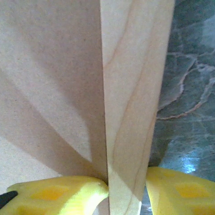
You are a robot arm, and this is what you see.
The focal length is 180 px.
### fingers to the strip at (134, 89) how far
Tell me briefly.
The gap from the gripper tips to the strip at (134, 89) is around 5.9cm.

